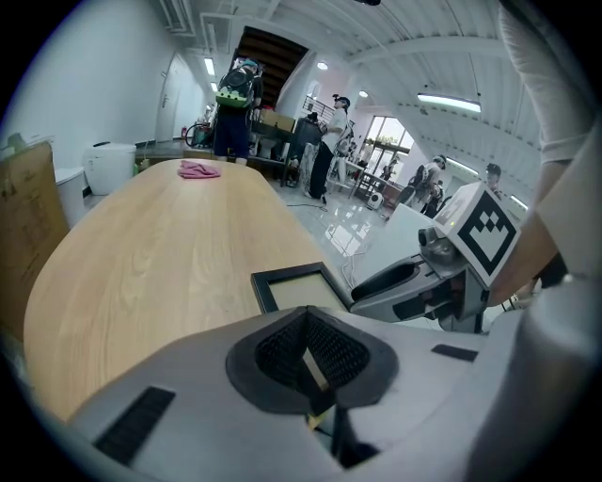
**Question:** Depth reading at the pink cloth at (x=197, y=169)?
**Answer:** 0.400 m

**Question:** distance the pink cloth at (x=197, y=169) and pixel (x=216, y=313)
**Answer:** 0.507 m

**Question:** What's the depth to pixel (x=352, y=167)?
**Answer:** 2.884 m

